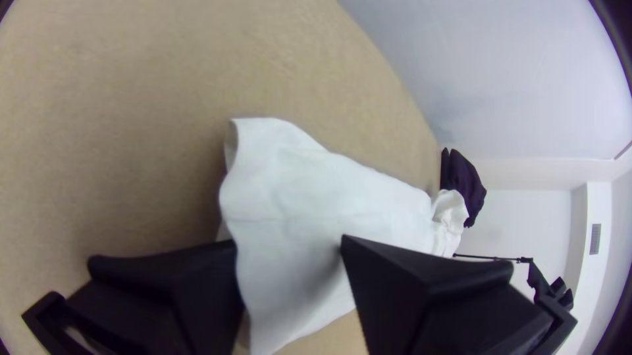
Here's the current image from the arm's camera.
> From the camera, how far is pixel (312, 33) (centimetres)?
roughly 18.0 cm
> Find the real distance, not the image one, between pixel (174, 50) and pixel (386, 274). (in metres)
roughly 0.145 m
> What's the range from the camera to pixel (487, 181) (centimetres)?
roughly 129.0 cm
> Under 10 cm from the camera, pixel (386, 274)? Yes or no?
yes
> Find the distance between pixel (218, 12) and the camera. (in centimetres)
roughly 11.3 cm
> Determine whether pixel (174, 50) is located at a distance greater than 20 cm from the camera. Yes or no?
no
